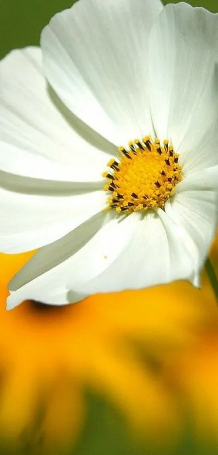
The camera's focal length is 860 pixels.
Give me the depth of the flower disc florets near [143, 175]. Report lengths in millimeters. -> 162 mm
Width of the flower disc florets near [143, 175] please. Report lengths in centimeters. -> 1.6 cm
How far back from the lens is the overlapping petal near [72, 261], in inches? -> 6.2 in
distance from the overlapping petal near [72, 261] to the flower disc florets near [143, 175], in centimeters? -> 2.1 cm
